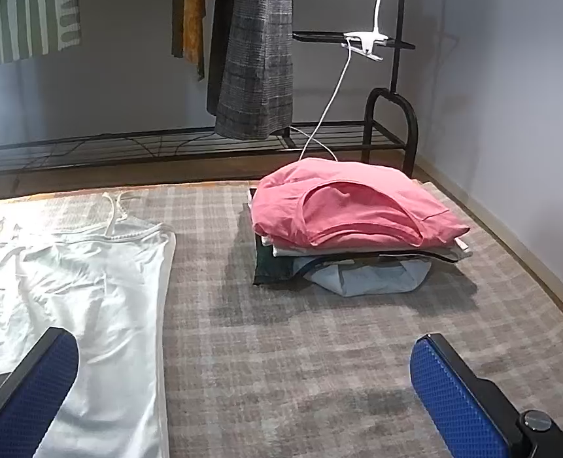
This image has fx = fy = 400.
Tell me the distance from the camera to the table cover at x=301, y=380. Use centimeters. Format: JSON
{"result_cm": 33.7}

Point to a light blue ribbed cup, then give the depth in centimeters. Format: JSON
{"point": null, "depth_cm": null}

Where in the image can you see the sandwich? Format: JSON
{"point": null}

